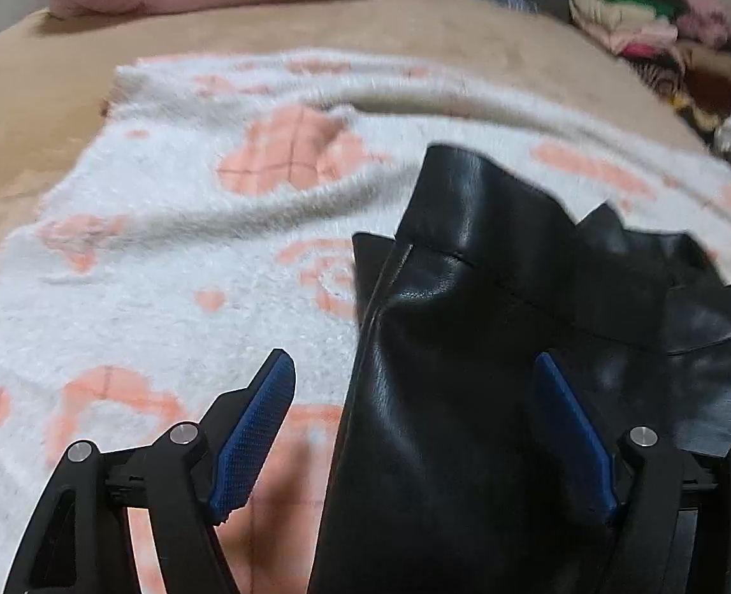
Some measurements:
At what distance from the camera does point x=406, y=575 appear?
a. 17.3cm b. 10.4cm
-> b. 10.4cm
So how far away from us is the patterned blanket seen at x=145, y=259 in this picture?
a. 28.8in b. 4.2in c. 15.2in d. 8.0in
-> d. 8.0in
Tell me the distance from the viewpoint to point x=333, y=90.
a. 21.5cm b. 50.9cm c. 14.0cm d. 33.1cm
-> d. 33.1cm
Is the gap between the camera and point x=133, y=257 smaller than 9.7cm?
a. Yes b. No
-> b. No
